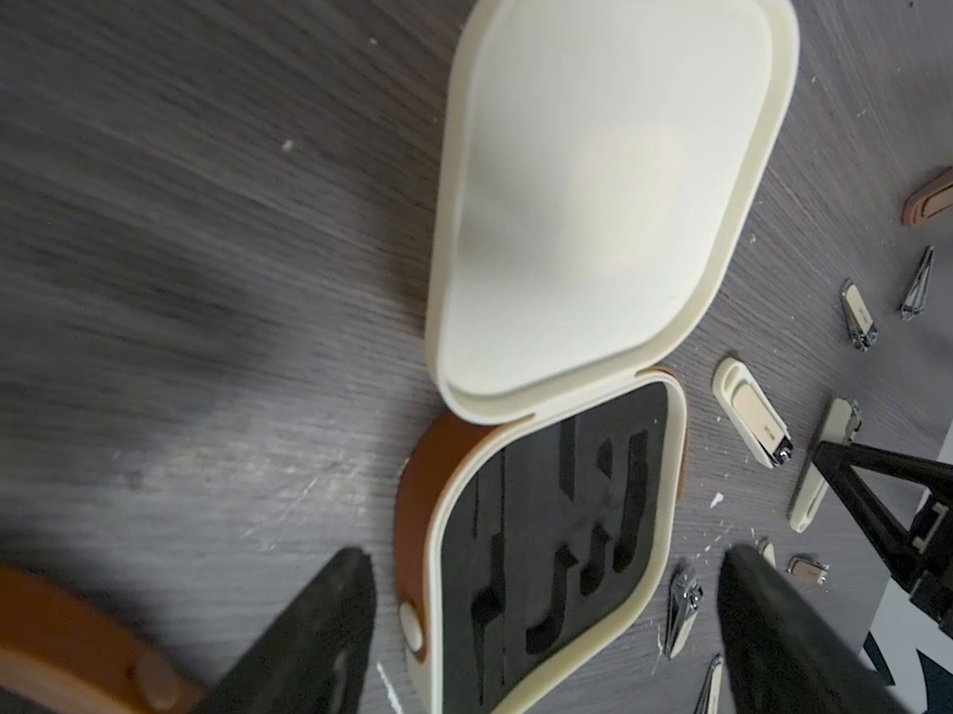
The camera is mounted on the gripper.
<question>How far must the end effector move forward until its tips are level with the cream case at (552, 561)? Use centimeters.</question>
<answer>5.0 cm.</answer>
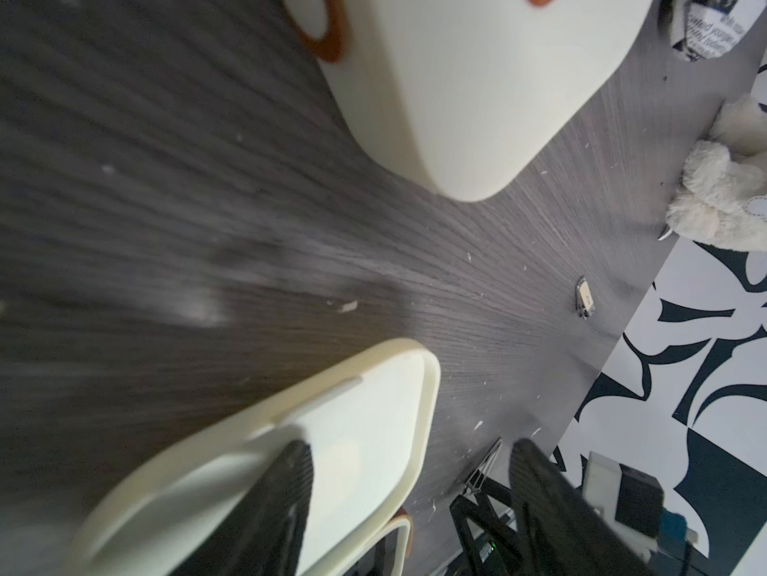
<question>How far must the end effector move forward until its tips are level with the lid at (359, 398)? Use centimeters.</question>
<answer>1.6 cm.</answer>
